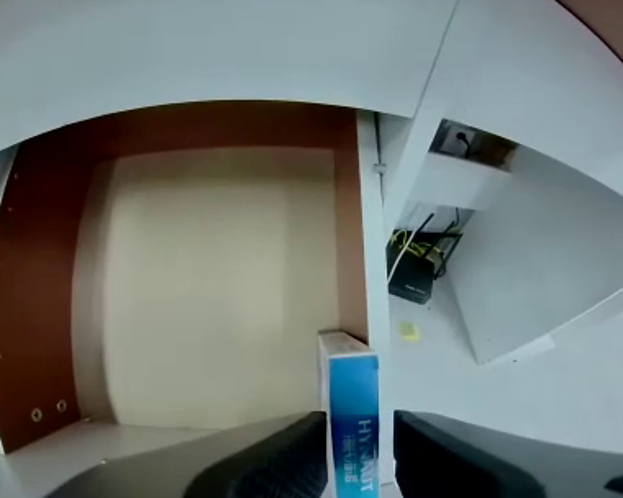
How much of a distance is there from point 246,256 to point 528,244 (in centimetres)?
70.4

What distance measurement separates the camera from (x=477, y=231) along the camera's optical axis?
0.763 m

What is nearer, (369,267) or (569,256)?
(369,267)

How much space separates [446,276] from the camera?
3.108 ft

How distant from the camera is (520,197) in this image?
56.9 cm

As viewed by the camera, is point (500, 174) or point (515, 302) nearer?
point (515, 302)

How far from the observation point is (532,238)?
0.514 metres

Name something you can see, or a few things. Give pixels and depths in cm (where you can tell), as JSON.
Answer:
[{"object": "open drawer", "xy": [33, 303]}, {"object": "small blue box", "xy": [353, 434], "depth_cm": 8.3}]

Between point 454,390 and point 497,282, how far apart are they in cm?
39.6

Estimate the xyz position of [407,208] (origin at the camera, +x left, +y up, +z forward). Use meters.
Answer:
(-0.328, 0.149, 0.832)

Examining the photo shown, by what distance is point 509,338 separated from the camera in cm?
55.4

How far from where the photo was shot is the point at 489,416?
574 millimetres

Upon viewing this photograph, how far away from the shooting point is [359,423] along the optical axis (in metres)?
0.084

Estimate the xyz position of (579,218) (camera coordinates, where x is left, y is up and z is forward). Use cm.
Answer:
(-58.5, 10.2, 36.9)

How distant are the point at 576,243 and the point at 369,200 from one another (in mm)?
590

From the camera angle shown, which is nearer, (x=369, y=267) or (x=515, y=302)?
(x=369, y=267)

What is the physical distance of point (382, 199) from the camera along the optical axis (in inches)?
6.10

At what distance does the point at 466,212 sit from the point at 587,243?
1.542 feet
